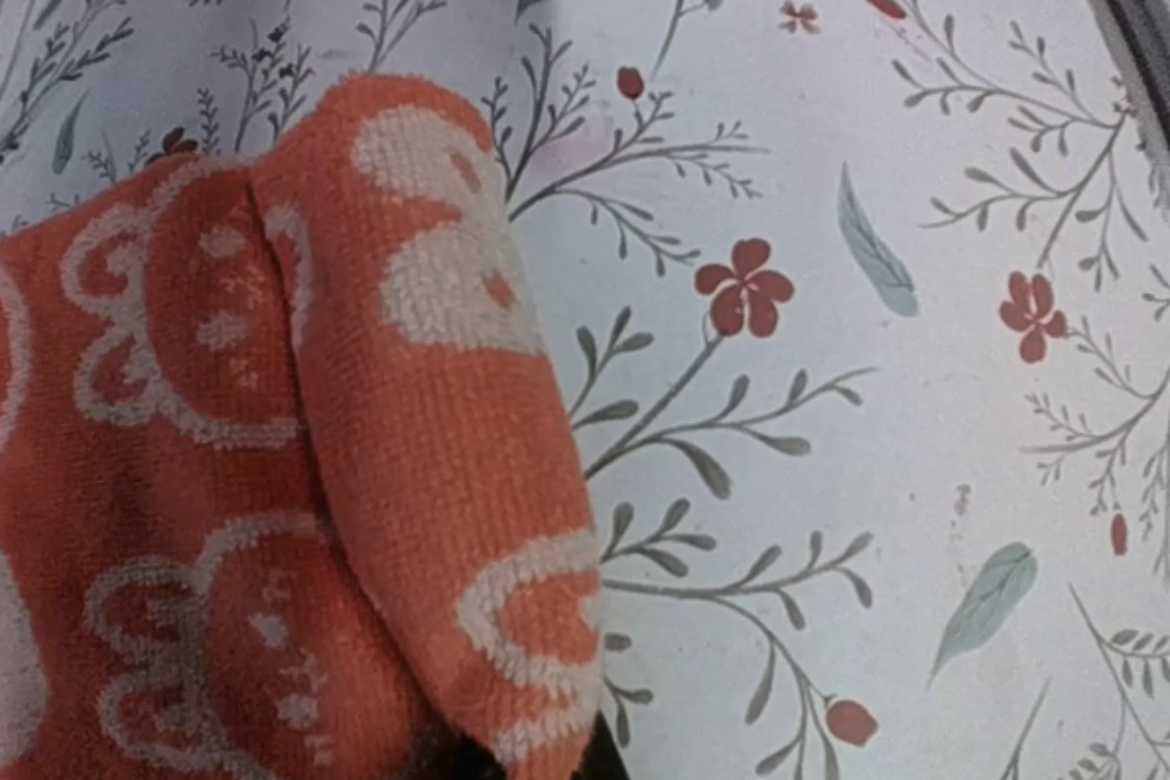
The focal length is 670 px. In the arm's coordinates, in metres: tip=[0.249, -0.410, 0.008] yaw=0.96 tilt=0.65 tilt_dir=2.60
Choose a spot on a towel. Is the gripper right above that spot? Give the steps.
Towel: at (253, 546)
Spot straight below the gripper: (537, 734)
Gap right in the picture ~ -0.042 m
Gap up in the picture ~ 0.028 m
Picture right, in the arm's axes = (cos(yaw), sin(yaw)) = (cos(0.96), sin(0.96)) = (0.574, 0.819)
Picture up, in the arm's axes = (-sin(yaw), cos(yaw)) = (-0.819, 0.574)
Move = gap right * picture right + gap up * picture up = -0.042 * (0.574, 0.819) + 0.028 * (-0.819, 0.574) = (-0.047, -0.018) m
New position = tip + move = (0.249, -0.410) + (-0.047, -0.018) = (0.202, -0.428) m
Distance to move = sqrt((-0.047)**2 + (-0.018)**2) = 0.050 m
Lined up (within 0.02 m)? 0.050 >= 0.02, so no
